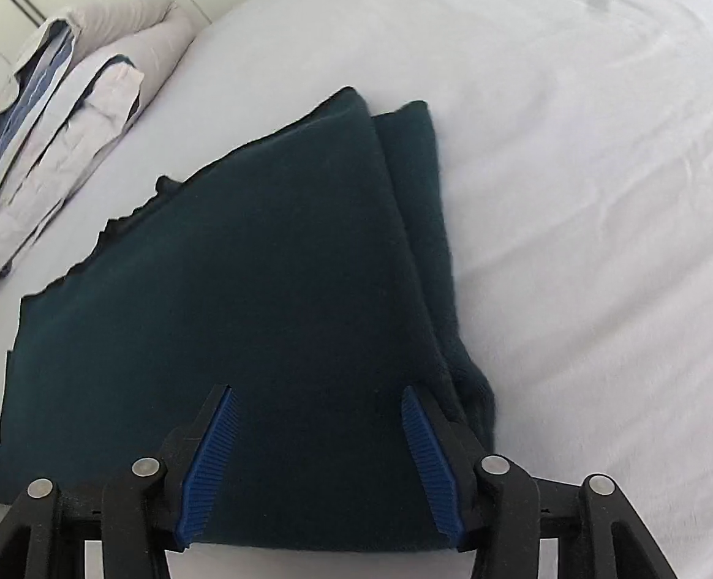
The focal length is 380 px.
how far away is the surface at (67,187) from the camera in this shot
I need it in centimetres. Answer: About 61.2 centimeters
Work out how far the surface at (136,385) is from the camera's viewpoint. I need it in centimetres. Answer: About 20.8 centimeters
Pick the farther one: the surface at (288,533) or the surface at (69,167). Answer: The surface at (69,167)
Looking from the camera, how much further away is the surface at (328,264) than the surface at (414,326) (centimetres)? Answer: About 3.6 centimeters
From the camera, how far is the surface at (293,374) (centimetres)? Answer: About 16.5 centimeters
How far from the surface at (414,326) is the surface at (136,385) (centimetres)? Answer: About 18.0 centimeters
